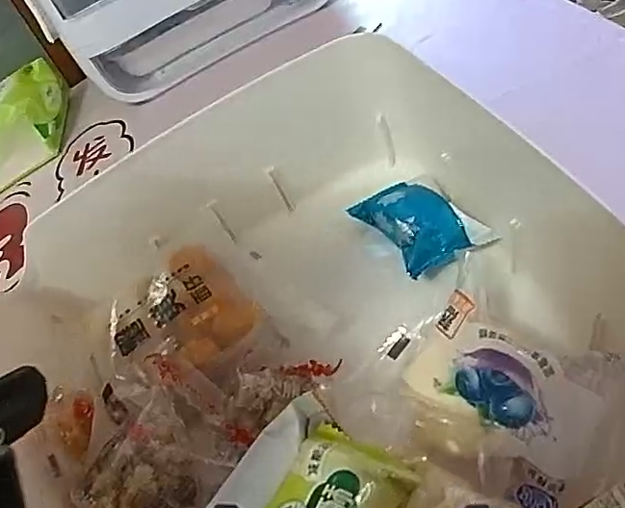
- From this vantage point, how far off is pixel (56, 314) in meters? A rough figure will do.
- 0.32 meters, roughly.
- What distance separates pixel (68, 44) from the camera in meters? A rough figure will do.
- Its depth is about 0.46 meters.
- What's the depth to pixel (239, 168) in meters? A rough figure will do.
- Close to 0.32 meters.
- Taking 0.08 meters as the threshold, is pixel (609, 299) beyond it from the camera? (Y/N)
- Y
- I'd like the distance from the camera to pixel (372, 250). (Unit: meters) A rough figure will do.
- Roughly 0.31 meters.
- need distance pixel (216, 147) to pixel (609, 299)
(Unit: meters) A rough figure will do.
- That's roughly 0.21 meters.
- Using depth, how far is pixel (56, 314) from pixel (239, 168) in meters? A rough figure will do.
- My estimate is 0.13 meters.
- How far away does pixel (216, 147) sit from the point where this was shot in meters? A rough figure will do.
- 0.31 meters.
